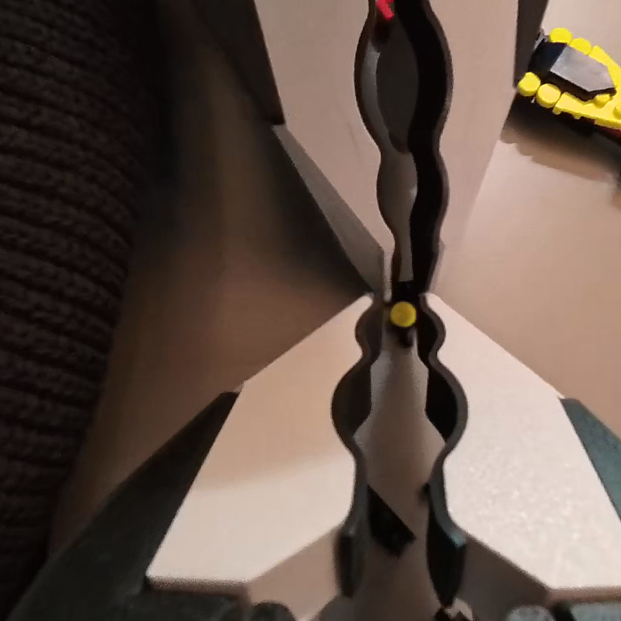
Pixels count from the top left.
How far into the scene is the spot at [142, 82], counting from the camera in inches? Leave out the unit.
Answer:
5.8
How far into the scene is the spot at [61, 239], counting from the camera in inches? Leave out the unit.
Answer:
5.1
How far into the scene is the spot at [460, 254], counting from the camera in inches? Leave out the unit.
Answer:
6.7
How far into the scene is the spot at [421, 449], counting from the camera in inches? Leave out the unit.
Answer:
6.0
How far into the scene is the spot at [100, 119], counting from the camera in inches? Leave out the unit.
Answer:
5.3
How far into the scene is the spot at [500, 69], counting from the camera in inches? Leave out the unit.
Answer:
5.0
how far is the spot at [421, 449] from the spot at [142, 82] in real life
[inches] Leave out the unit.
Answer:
5.0
